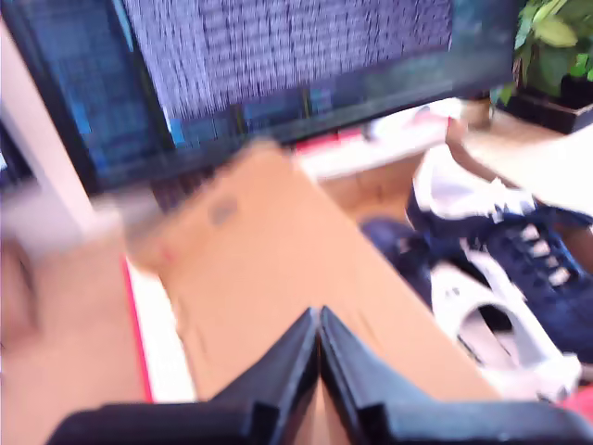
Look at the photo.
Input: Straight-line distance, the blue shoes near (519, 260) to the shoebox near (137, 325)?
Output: Just about 14.0 inches.
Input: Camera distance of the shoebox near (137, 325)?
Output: I'd say 15.4 inches.
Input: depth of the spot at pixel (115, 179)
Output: Close to 17.4 inches.
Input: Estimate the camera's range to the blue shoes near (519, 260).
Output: About 15.1 inches from the camera.
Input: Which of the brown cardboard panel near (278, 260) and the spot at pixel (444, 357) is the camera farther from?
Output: That would be the brown cardboard panel near (278, 260).
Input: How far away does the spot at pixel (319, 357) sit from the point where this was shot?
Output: Approximately 4.6 inches.
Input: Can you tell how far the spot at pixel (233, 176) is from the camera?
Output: The depth is 18.2 inches.
